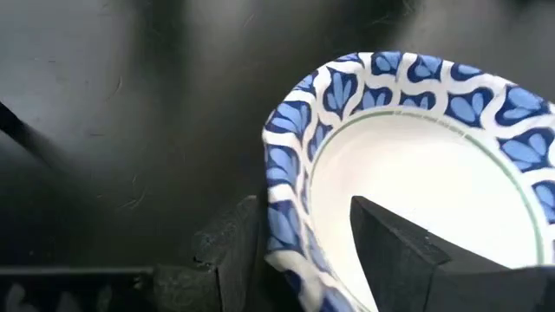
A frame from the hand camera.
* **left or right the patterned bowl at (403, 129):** right
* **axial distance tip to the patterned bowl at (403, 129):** 7 cm
